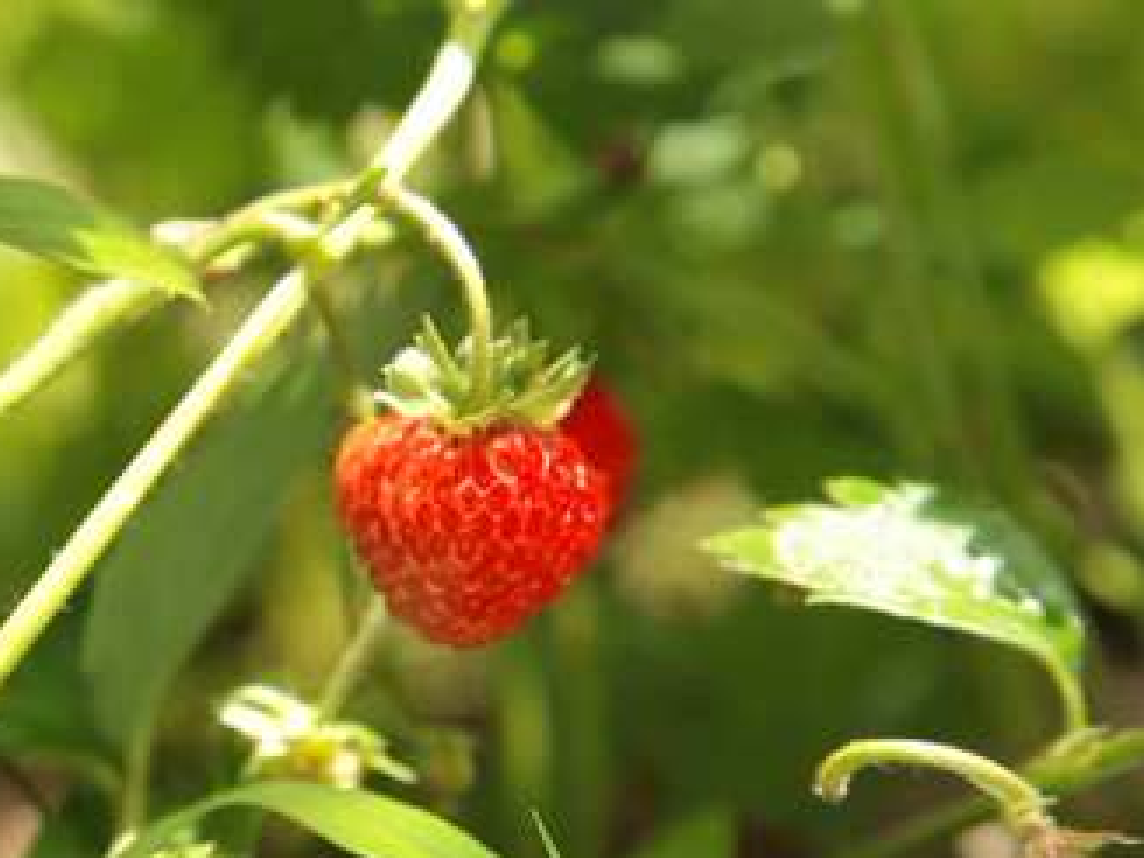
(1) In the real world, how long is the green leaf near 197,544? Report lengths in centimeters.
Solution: 3.5 centimeters
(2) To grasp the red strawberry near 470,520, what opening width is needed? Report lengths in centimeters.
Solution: 2.0 centimeters
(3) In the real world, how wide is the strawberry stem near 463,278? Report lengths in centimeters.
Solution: 0.2 centimeters
